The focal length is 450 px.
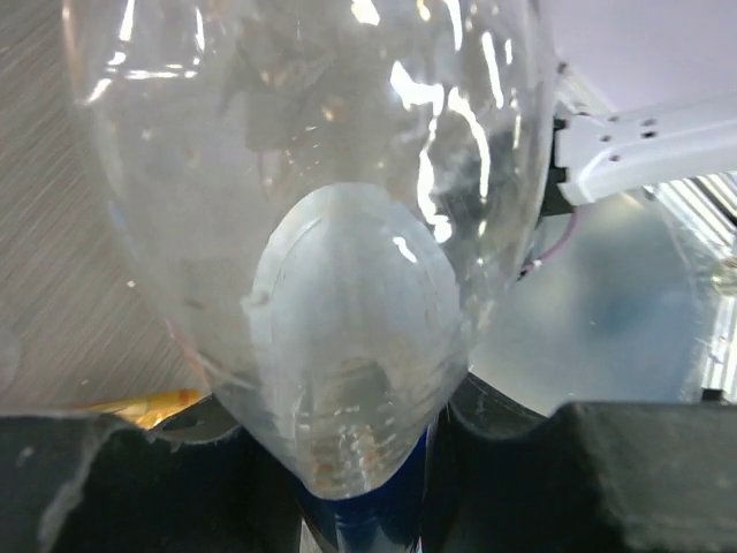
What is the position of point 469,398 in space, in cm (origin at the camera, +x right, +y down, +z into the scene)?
(1.9, 2.3, 8.5)

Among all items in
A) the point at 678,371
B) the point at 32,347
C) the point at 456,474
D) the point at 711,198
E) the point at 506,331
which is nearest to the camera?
the point at 456,474

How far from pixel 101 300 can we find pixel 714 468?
0.393 m

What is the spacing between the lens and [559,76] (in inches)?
25.34

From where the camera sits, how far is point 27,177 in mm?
340

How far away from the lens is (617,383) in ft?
1.912

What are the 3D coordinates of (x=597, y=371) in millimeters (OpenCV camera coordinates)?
(289, 117, 570)

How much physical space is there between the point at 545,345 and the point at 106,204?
0.481 metres

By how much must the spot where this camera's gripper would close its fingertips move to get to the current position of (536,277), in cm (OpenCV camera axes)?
(20.7, -2.1, 40.3)

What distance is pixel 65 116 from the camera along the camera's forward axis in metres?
0.358

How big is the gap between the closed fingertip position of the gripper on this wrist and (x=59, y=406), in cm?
29.3

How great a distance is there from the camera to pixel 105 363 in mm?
343

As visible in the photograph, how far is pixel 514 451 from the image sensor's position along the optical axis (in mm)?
44

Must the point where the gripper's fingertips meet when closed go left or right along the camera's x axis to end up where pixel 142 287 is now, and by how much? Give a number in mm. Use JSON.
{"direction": "left", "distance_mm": 180}

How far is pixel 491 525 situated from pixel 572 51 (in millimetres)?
724

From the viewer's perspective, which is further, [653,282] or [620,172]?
[653,282]

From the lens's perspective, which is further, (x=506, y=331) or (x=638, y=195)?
(x=638, y=195)

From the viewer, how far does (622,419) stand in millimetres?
33

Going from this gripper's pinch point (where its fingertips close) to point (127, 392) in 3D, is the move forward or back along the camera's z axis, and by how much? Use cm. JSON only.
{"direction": "forward", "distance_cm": 19.6}

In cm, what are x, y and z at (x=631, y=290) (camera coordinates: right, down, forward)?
(36.6, 1.7, 62.6)

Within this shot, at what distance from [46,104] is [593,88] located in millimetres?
674

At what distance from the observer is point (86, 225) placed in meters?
0.353

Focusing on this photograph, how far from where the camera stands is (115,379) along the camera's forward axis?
344mm

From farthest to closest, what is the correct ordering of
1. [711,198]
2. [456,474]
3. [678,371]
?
[711,198] → [678,371] → [456,474]

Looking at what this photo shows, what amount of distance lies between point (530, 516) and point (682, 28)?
27.48 inches

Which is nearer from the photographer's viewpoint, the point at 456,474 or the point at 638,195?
the point at 456,474

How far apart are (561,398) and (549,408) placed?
0.90 inches
